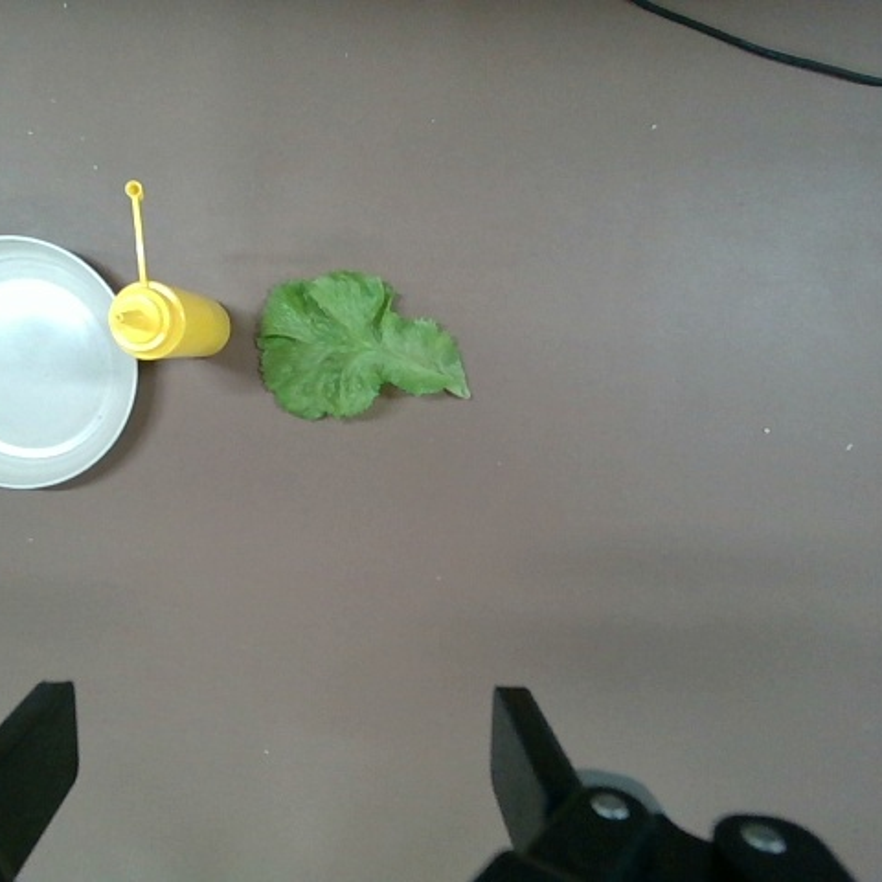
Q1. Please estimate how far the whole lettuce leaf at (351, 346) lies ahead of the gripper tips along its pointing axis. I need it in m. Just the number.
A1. 0.404

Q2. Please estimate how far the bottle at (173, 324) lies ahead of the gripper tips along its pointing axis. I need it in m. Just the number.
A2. 0.282

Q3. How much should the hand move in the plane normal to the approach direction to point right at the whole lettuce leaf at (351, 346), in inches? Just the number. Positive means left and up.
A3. -1.0, 3.5

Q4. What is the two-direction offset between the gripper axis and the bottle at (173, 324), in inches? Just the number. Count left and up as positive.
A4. 3.4, 4.0

